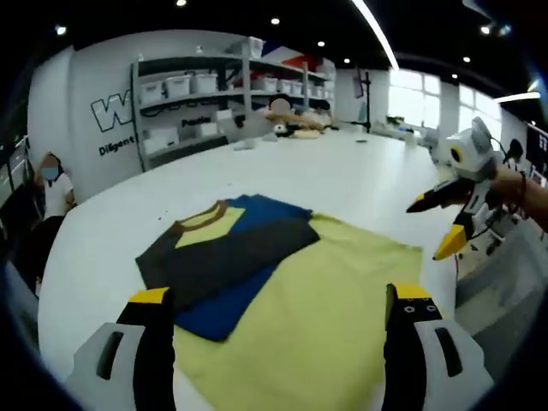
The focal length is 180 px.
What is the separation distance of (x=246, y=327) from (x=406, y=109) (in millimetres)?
6086

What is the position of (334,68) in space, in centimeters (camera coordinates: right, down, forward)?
(173.9, -418.9, 423.6)

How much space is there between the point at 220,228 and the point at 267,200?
0.131 meters

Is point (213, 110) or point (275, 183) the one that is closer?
point (275, 183)

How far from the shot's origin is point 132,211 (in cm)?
41.1

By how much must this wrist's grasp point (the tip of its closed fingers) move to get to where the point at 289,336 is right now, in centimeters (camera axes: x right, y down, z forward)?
(1.6, 9.5, 3.7)

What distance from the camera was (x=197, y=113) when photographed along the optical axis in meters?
2.364

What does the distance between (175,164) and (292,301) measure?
86.1 centimetres

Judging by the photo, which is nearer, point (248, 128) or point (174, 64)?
point (248, 128)

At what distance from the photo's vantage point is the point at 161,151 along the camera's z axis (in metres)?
1.594

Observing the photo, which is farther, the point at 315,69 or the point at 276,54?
the point at 315,69

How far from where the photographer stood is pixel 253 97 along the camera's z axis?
9.667ft

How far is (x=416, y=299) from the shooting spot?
0.215ft

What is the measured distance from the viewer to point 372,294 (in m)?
0.199

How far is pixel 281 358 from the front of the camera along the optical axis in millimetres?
139

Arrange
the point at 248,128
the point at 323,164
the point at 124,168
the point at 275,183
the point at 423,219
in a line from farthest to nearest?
1. the point at 124,168
2. the point at 248,128
3. the point at 323,164
4. the point at 275,183
5. the point at 423,219

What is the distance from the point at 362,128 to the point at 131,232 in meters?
2.071

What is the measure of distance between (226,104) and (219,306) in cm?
317.2

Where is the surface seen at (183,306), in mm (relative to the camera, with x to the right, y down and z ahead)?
(-120, 130, 183)

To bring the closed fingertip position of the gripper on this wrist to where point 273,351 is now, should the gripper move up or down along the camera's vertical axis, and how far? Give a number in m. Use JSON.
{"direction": "down", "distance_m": 0.104}

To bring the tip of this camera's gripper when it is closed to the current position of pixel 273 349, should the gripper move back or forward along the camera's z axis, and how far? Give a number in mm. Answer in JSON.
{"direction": "forward", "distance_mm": 24}

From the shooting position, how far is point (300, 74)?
3017mm

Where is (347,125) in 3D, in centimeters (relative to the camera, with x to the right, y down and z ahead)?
(76.2, -86.8, 176.4)

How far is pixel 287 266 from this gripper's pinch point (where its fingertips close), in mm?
138

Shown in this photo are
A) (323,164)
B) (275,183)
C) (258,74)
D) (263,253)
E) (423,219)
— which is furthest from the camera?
(258,74)

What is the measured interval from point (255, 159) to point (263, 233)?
0.505m

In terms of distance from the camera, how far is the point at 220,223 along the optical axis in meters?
0.350
